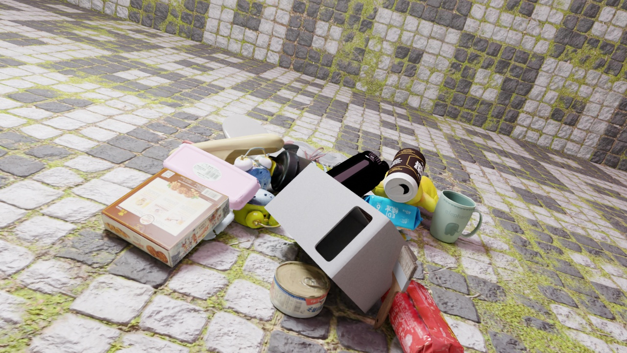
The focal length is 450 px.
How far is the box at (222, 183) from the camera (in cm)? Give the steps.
Edge pixels: (165, 159), (232, 220)
Physical size across the line of sight: about 16.8 cm
Size in the image = sqrt((232 - 165)^2 + (220 - 159)^2) = 91 px
Distance = focal length * physical size / size in the image = 450 * 16.8 / 91 = 83.1 cm
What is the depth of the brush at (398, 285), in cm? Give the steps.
Edge pixels: (408, 246), (375, 329)
Physical size across the line of sight: about 12.7 cm
Size in the image = sqrt((408 - 375)^2 + (329 - 246)^2) = 89 px
Distance = focal length * physical size / size in the image = 450 * 12.7 / 89 = 64.2 cm
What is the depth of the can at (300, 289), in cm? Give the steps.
Edge pixels: (270, 288), (329, 288)
Physical size across the line of sight: about 9.0 cm
Size in the image = 329 - 270 = 59 px
Distance = focal length * physical size / size in the image = 450 * 9.0 / 59 = 68.6 cm
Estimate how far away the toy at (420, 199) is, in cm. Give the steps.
Edge pixels: (376, 186), (436, 204)
Physical size across the line of sight: about 15.3 cm
Size in the image = sqrt((436 - 376)^2 + (204 - 186)^2) = 63 px
Distance = focal length * physical size / size in the image = 450 * 15.3 / 63 = 109.3 cm
